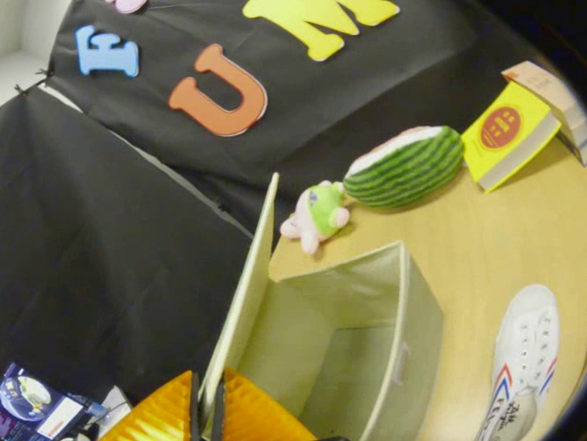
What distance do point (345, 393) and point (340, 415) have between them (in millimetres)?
43

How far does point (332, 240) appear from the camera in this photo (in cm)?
77.6

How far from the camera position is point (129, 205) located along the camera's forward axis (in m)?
0.899

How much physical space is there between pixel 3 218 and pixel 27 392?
706mm

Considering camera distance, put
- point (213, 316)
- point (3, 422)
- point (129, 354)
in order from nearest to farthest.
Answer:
point (3, 422)
point (129, 354)
point (213, 316)

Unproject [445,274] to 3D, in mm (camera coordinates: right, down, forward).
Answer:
(269, 89, 423)

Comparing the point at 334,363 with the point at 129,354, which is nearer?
the point at 334,363

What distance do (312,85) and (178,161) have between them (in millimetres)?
567

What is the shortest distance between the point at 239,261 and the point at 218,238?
0.140m

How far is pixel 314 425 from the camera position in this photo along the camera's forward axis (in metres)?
0.322

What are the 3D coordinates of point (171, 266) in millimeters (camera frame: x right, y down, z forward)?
(-448, 194, 965)

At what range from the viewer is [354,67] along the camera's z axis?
0.624 m

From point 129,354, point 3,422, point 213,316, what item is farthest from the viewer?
point 213,316

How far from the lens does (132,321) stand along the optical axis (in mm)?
844

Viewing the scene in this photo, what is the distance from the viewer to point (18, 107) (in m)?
0.641

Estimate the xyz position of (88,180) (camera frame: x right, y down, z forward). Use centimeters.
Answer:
(-71.4, -19.4, 81.3)

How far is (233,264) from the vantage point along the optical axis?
111.7 centimetres

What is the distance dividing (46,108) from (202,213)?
33.89 inches

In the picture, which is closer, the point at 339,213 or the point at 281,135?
the point at 339,213

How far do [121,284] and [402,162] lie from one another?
96.4cm

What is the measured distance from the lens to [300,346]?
0.384 metres

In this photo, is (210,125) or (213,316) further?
(213,316)

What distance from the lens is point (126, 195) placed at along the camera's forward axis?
89.8 cm
